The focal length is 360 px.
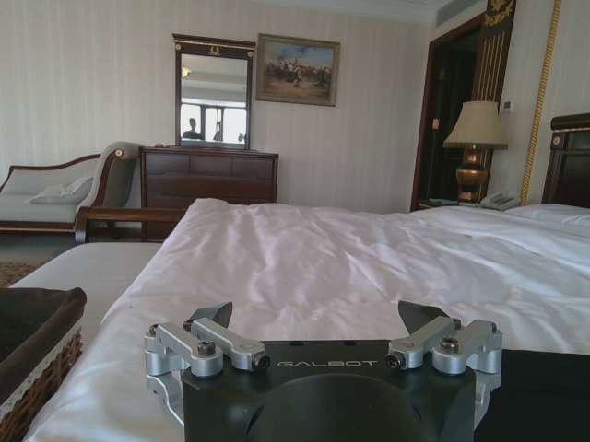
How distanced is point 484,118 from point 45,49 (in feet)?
11.838

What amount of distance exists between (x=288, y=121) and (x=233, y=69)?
0.697 metres

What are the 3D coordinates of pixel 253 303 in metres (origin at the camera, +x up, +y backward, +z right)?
(-0.132, -0.622, -0.073)

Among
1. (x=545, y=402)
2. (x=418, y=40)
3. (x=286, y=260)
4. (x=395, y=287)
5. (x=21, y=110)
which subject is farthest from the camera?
(x=418, y=40)

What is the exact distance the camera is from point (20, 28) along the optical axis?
306.0cm

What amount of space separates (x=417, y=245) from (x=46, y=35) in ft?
11.927

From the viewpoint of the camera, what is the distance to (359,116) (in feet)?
12.285

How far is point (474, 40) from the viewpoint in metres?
3.291

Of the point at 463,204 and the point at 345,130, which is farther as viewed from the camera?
the point at 345,130

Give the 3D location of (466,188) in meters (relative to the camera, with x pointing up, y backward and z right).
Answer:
(0.284, -2.731, 1.272)

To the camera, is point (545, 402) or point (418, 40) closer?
point (545, 402)

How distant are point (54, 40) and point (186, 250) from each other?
3.379 meters

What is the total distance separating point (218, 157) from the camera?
310.6 centimetres

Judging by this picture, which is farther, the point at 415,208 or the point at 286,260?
the point at 415,208

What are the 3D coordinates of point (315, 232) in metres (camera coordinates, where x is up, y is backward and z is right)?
(-0.020, -1.138, 0.059)

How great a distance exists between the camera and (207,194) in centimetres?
317.2

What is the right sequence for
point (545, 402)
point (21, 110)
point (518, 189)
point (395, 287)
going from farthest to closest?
1. point (21, 110)
2. point (518, 189)
3. point (395, 287)
4. point (545, 402)

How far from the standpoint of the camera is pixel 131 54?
10.684ft

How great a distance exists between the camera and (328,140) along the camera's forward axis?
3.738 meters

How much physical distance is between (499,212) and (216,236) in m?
1.287

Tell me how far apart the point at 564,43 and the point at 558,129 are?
1.758ft

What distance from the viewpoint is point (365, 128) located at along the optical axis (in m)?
3.779

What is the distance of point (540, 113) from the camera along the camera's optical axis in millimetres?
2350
